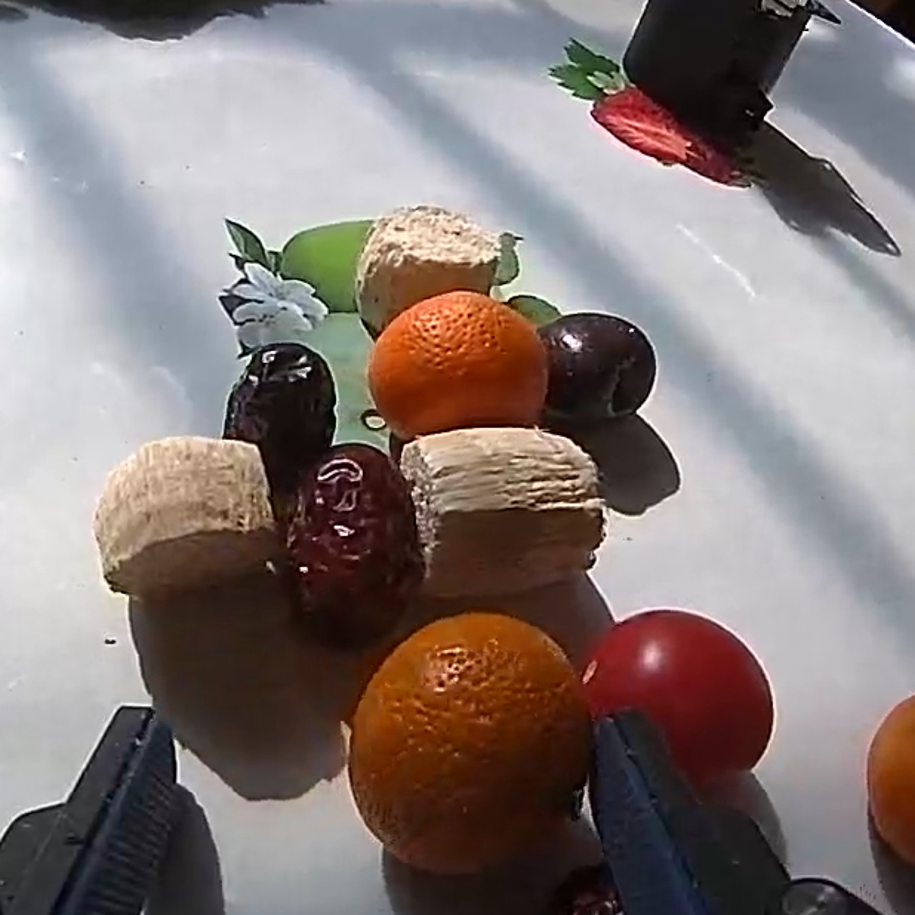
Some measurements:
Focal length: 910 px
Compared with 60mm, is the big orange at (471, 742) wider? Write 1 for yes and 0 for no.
0
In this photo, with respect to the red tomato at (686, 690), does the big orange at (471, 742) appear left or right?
left
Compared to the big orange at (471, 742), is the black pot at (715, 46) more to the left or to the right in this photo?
right
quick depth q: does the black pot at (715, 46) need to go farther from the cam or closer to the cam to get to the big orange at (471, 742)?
closer
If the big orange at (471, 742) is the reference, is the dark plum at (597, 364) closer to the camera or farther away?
farther
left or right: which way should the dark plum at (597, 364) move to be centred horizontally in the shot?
left
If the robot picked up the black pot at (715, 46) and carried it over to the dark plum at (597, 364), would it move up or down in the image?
down
